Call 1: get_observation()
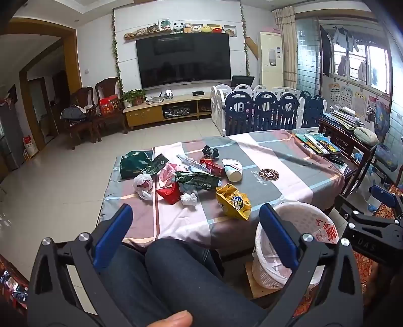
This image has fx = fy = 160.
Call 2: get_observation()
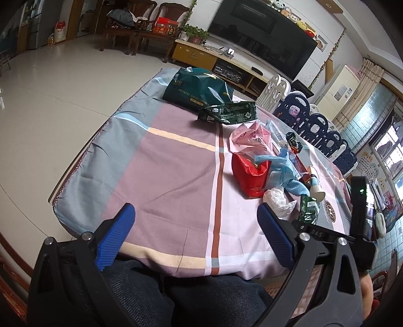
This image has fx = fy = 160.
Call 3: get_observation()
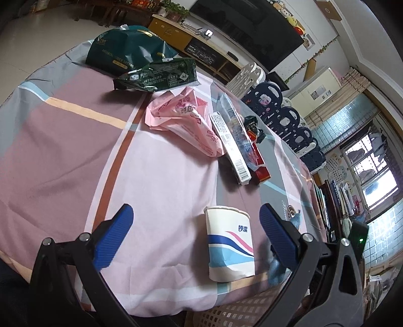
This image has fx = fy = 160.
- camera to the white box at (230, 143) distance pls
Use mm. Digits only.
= 251
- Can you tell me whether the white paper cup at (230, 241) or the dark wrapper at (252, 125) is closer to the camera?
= white paper cup
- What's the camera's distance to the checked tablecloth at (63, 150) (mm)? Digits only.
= 114
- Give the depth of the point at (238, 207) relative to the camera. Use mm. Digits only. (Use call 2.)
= 230
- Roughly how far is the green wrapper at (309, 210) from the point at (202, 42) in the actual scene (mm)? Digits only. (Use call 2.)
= 2476
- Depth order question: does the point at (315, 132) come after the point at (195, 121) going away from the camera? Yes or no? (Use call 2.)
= yes
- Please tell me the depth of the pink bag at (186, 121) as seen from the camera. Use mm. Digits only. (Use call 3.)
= 206
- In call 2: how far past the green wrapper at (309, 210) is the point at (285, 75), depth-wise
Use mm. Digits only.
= 1833
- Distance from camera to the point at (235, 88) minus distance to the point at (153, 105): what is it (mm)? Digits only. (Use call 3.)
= 1428
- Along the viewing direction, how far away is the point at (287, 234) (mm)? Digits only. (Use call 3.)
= 72
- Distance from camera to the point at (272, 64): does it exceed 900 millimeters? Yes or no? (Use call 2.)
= yes
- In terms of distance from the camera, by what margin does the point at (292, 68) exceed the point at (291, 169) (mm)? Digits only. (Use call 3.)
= 1521
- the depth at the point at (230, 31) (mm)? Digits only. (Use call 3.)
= 1662
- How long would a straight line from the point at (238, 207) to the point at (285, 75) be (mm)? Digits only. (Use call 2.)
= 2782
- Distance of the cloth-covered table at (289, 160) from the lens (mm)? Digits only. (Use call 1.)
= 627
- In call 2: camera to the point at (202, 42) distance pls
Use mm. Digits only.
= 1801
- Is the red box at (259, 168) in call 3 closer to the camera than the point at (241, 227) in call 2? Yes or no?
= no
